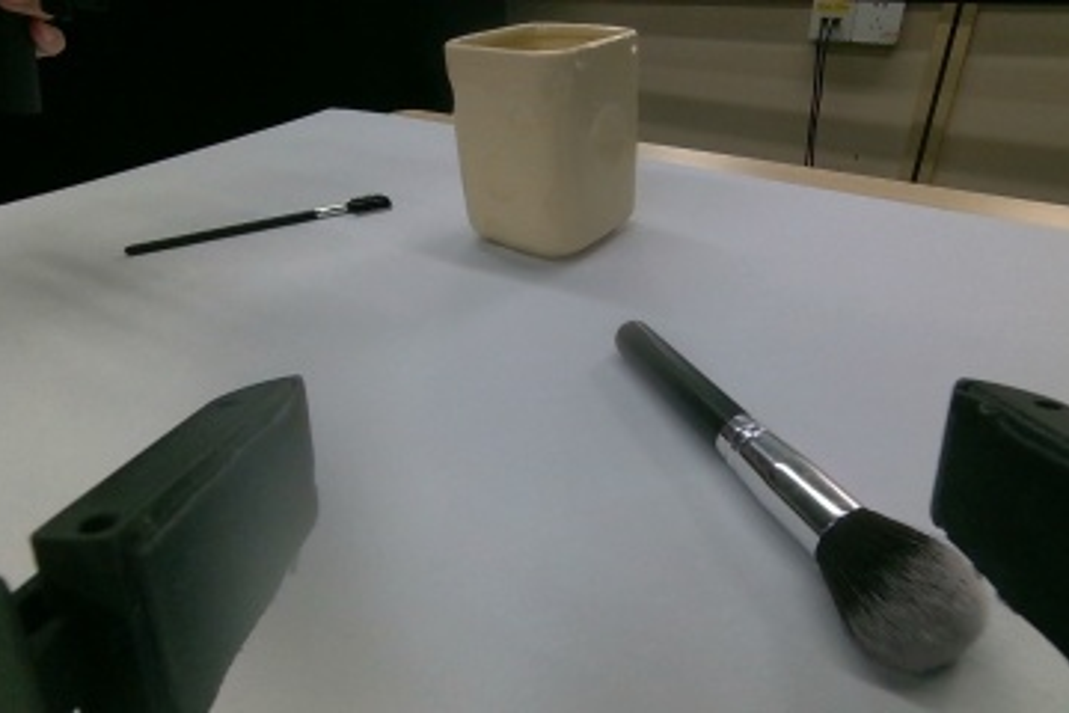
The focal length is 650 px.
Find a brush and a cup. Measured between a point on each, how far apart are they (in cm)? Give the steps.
Brush: pixel (904, 580), depth ≈ 15.5 cm
Cup: pixel (544, 75), depth ≈ 29.9 cm
Offset in the image plane ≈ 20.5 cm
Depth offset = 29.9 - 15.5 = 14.4 cm
Distance = √(offset in the image plane² + depth offset²) = √(20.5² + 14.4²) = 25.1 cm
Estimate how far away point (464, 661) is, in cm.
16.9
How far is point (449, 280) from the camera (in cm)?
34.7
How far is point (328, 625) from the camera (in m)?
0.180
